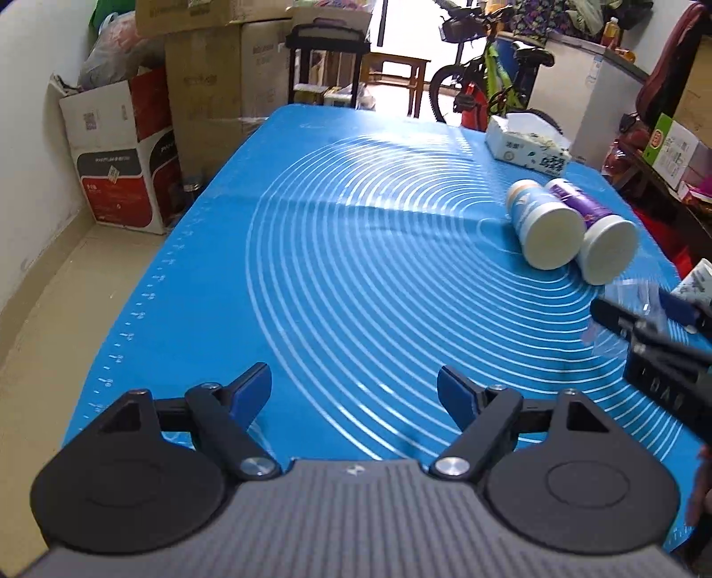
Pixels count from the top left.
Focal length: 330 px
Prompt: Work out how far the mat seen at (356, 248) is from the spot at pixel (589, 258). Give it in millimeters. Tell me briefly.
Response: ~227 mm

Prompt: Work out how far the spot at pixel (517, 87) is from the tissue box seen at (527, 142). Give it in millimeters. Tell me briefly.
Response: ~672 mm

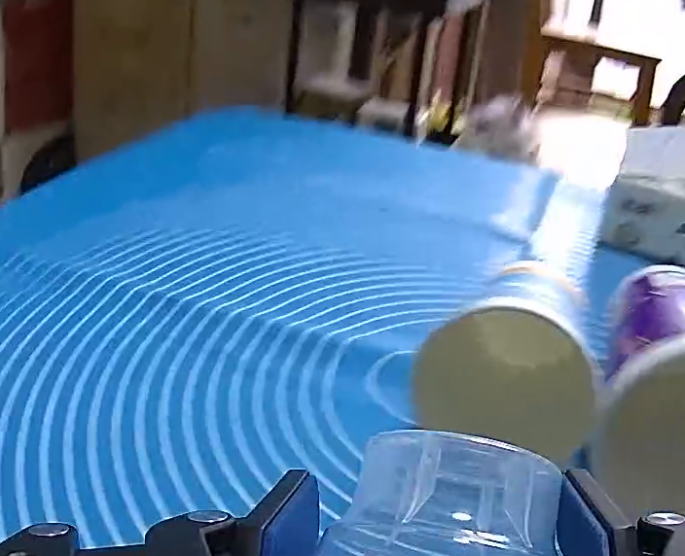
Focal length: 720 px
Prompt: Work out how far the blue mat seen at (101, 339) is from the spot at pixel (342, 403). Give it in millimeters. Tell me briefly.
Response: ~119 mm

Prompt: Work out how far the spot at pixel (372, 324) is from the spot at pixel (586, 124). Give it in millimeters. Tell me briefly.
Response: ~1858 mm

